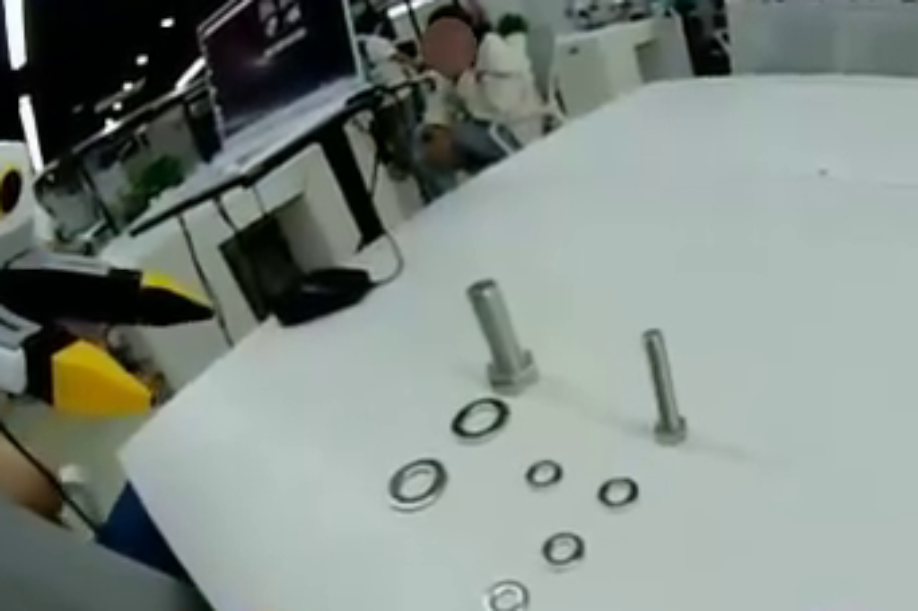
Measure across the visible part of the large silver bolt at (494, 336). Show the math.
Real size: about 7.1 cm
Endpoints: (471, 287), (521, 391)
Size in the image = sqrt((521 - 471)^2 + (391 - 287)^2) = 115 px
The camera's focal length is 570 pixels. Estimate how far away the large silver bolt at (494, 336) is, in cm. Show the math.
Distance = focal length * real size / size in the image = 570 * 7.1 / 115 = 35.2 cm
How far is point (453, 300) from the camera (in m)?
0.477
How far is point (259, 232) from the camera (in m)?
2.320
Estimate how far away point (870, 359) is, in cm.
27.1
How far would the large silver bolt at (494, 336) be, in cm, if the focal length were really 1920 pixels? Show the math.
Distance = focal length * real size / size in the image = 1920 * 7.1 / 115 = 118.5 cm
